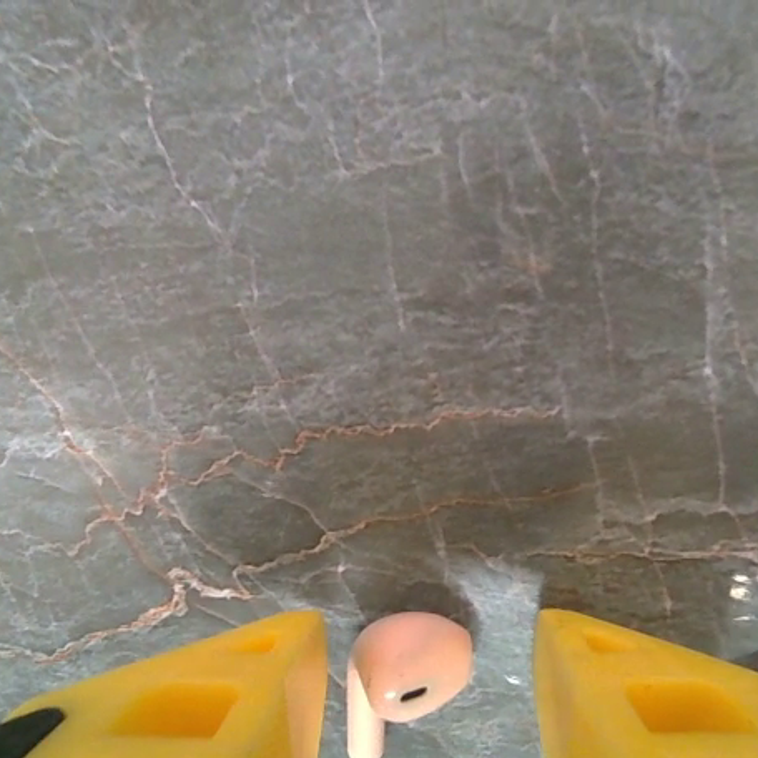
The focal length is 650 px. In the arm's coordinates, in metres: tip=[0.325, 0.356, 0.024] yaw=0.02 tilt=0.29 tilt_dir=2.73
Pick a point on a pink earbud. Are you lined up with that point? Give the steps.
Pink earbud: pixel (411, 660)
Where the gripper would land: (429, 637)
Gap right in the picture ~ -0.002 m
Gap up in the picture ~ -0.002 m
Picture right, in the arm's axes = (cos(yaw), sin(yaw)) = (cos(0.02), sin(0.02)) = (1.000, 0.020)
Picture up, in the arm's axes = (-sin(yaw), cos(yaw)) = (-0.020, 1.000)
Move = gap right * picture right + gap up * picture up = -0.002 * (1.000, 0.020) + (-0.002) * (-0.020, 1.000) = (-0.002, -0.002) m
Target = tip + move = (0.325, 0.356) + (-0.002, -0.002) = (0.323, 0.354) m
Length of the move = sqrt((-0.002)**2 + (-0.002)**2) = 0.003 m
Lined up (within 0.02 m)? 0.003 < 0.02, so yes
